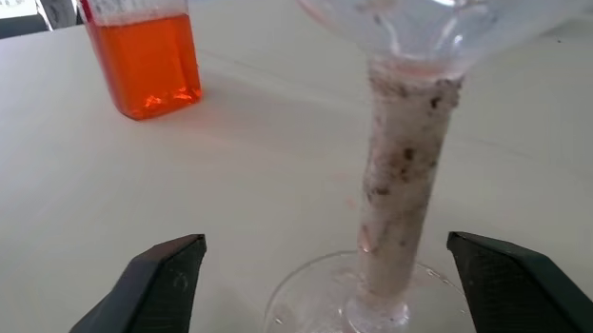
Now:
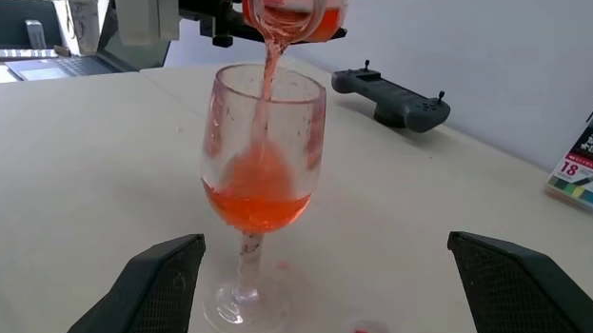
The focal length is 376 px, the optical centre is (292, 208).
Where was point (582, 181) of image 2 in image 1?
out of view
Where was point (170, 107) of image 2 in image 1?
hidden
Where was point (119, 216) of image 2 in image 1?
[48, 201]
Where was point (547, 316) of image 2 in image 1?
on the gripper
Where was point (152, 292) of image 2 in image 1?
on the gripper
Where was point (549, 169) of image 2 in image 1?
out of view
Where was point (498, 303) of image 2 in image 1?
on the gripper
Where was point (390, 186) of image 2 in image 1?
[537, 80]
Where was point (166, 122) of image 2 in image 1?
hidden
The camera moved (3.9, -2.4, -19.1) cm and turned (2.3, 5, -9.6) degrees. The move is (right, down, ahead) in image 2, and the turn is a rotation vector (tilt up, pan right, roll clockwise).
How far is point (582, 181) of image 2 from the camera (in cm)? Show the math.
In image 1: out of view, so can't triangulate
Depth ≈ 48.9 cm
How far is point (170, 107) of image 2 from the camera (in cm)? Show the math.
In image 1: hidden, so can't triangulate
Depth ≈ 57.5 cm
